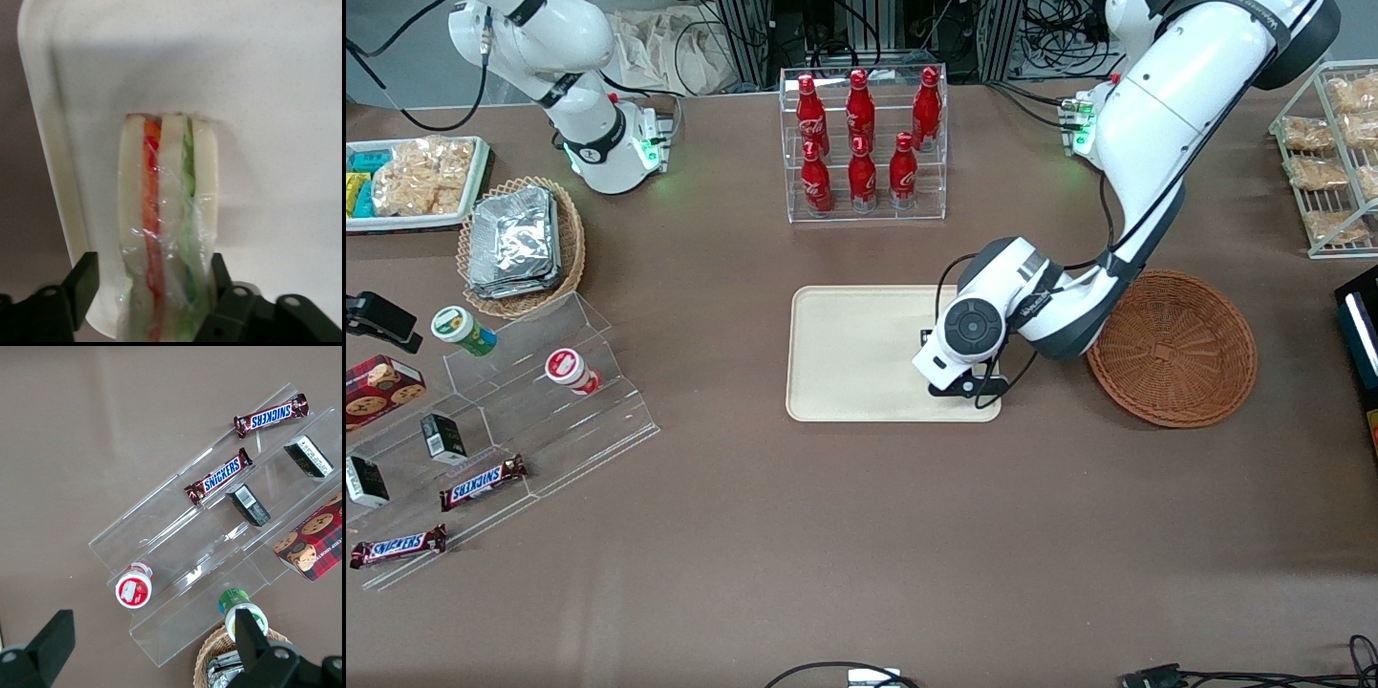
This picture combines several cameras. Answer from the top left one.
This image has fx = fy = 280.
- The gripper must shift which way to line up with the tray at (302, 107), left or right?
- Easy: right.
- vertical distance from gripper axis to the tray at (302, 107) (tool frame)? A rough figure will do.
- Approximately 9 centimeters up.
